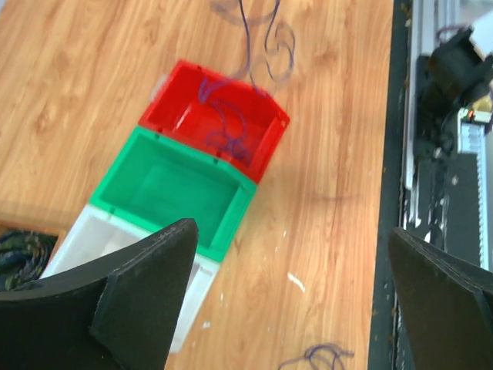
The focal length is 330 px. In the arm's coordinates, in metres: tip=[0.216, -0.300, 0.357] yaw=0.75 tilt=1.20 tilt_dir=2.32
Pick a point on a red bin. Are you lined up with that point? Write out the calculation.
Red bin: at (272, 150)
Going straight down, the gripper lands at: (292, 279)
Offset right in the picture ≈ -0.034 m
Offset up in the picture ≈ 0.186 m
Picture right, in the arm's axes = (cos(yaw), sin(yaw)) = (cos(0.75), sin(0.75)) = (0.732, 0.682)
Picture up, in the arm's axes = (-sin(yaw), cos(yaw)) = (-0.682, 0.732)
Move = offset right · picture right + offset up · picture up = -0.034 · (0.732, 0.682) + 0.186 · (-0.682, 0.732) = (-0.152, 0.113) m
New position = tip + move = (0.216, -0.300) + (-0.152, 0.113) = (0.064, -0.187) m
Length of the move = √((-0.152)² + 0.113²) = 0.189 m
Lined up (within 0.02 m)? 0.189 ≥ 0.02, so no
